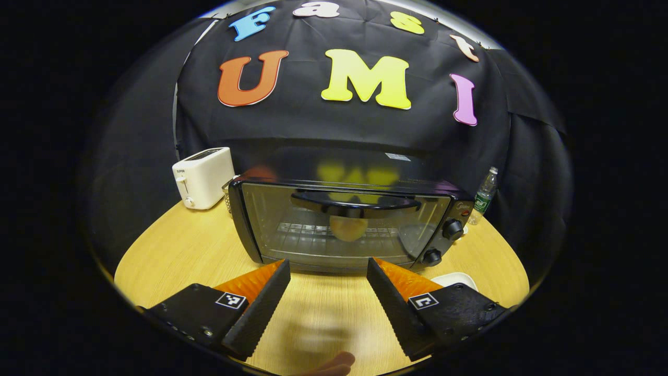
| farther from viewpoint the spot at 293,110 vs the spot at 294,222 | spot at 293,110 |
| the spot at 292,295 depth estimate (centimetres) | 20.5 |
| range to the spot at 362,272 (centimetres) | 24.5 |
